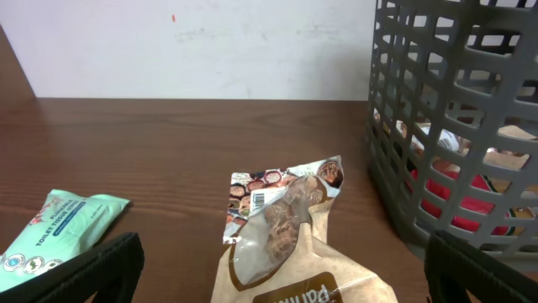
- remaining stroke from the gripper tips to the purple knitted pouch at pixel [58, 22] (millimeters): not in this picture
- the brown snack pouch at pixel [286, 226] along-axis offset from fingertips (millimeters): 129
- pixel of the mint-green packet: [59, 223]
